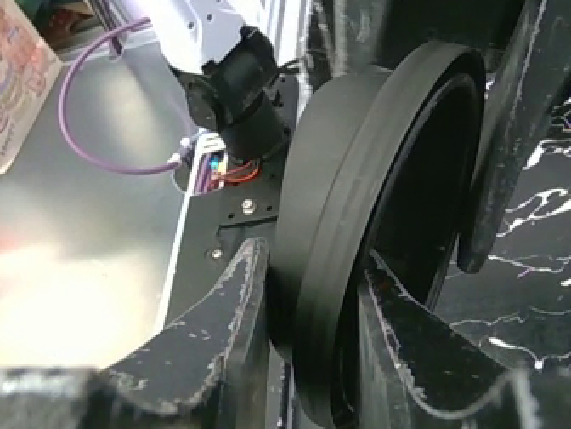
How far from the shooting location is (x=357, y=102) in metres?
0.126

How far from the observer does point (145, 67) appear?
0.888 meters

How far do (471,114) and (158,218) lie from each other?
1.860ft

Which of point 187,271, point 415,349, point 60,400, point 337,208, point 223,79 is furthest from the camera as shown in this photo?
point 187,271

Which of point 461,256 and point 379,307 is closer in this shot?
point 379,307

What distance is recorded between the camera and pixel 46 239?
74.7 centimetres

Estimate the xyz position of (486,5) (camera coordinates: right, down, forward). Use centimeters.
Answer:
(6.2, -6.4, 19.8)

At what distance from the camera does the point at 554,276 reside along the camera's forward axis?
1.622ft

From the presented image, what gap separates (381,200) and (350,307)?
0.020m

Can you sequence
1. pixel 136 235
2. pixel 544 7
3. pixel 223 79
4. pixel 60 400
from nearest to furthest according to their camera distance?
1. pixel 60 400
2. pixel 544 7
3. pixel 223 79
4. pixel 136 235

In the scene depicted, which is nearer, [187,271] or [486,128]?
[486,128]

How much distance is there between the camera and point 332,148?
0.123 m

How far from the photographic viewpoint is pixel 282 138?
0.669m

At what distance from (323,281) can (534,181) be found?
0.483 m

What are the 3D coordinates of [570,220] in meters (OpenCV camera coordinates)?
(0.225, 0.005, 0.516)

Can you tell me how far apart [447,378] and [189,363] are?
3.1cm

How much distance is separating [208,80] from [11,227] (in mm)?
354

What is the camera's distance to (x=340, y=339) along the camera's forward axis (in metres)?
0.118

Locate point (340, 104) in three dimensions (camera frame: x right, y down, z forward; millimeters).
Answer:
(11, -21, 127)

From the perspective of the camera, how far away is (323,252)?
113 millimetres

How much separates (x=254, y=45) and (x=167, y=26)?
0.277ft

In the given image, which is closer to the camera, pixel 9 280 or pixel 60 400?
pixel 60 400

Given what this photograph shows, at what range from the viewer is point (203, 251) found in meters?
0.642
